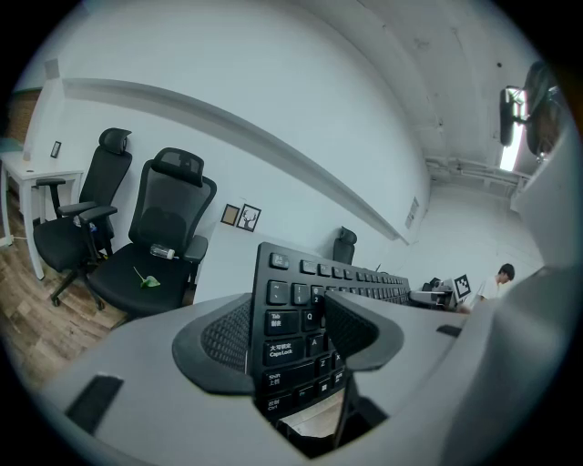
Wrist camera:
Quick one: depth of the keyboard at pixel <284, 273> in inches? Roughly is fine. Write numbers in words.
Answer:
Four inches
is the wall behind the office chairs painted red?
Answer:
No, it's white.
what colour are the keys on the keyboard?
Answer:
Black.
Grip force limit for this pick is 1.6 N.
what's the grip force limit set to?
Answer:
The grip force limit is 1.6 N.
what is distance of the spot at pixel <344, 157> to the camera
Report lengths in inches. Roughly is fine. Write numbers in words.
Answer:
Thirty-four inches
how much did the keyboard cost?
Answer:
Can't tell from the photo.
